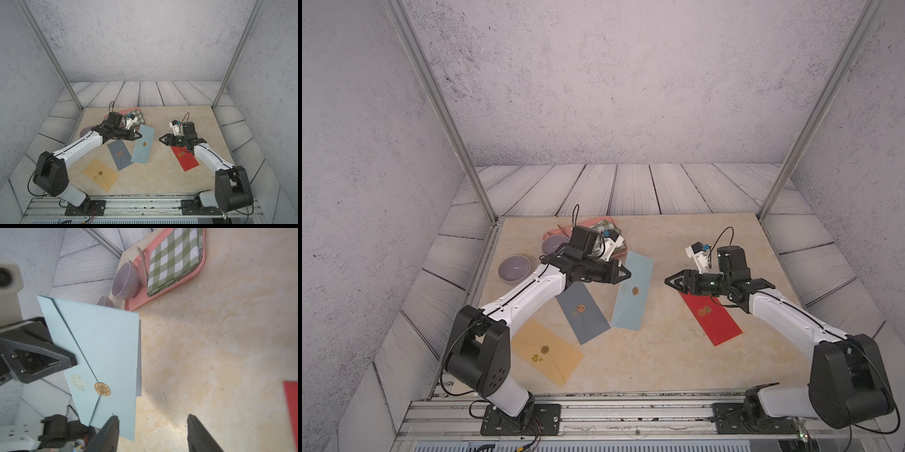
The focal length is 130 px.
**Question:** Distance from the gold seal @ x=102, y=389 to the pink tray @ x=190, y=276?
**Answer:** 27.4 centimeters

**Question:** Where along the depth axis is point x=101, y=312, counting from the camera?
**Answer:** 11.8 centimeters

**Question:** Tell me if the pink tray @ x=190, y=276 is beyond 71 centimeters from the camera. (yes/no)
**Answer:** no

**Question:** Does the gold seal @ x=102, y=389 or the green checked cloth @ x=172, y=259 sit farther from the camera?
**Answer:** the green checked cloth

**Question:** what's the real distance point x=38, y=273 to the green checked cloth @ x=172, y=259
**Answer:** 57.4 centimeters

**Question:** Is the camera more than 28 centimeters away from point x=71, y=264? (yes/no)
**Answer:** yes

